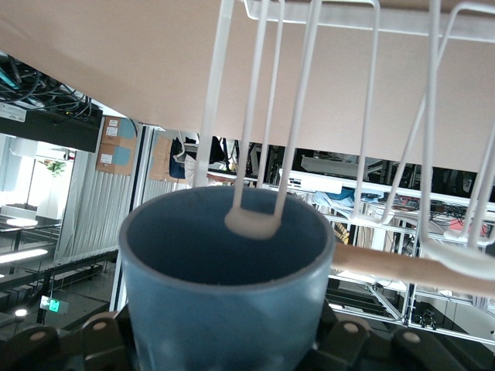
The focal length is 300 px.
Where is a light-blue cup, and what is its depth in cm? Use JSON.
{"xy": [222, 301], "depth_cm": 8.5}
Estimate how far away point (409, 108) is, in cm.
40.6
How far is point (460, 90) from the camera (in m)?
0.323
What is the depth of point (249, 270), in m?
0.163
